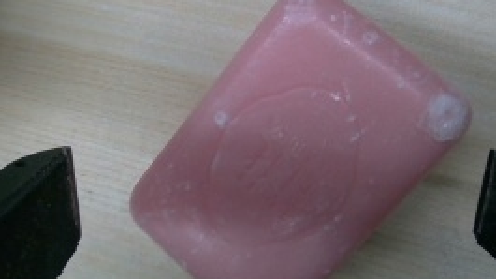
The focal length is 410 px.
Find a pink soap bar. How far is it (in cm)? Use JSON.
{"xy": [326, 120], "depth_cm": 9.5}
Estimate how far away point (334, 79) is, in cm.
9.4
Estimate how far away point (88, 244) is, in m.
0.145
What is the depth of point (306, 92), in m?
0.095
